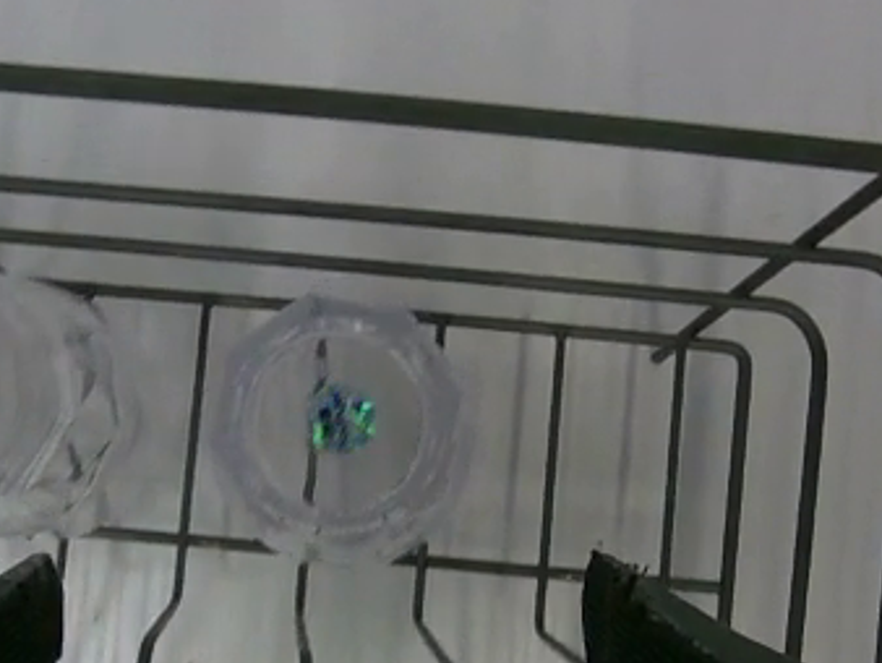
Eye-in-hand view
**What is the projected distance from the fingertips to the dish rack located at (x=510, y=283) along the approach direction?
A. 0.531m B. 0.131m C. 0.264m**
B

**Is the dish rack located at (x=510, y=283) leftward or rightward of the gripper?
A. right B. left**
A

